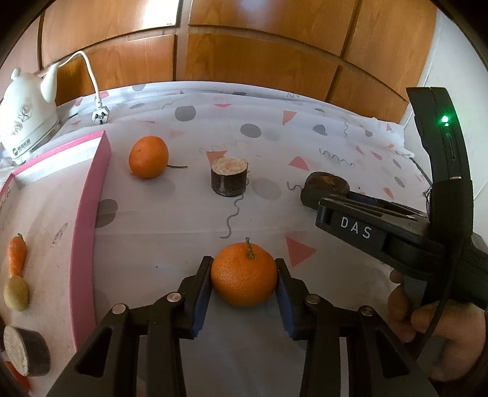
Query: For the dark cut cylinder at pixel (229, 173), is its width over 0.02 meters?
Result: yes
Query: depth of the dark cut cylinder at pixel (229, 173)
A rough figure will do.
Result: 0.15 meters
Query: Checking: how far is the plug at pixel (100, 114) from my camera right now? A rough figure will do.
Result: 0.21 meters
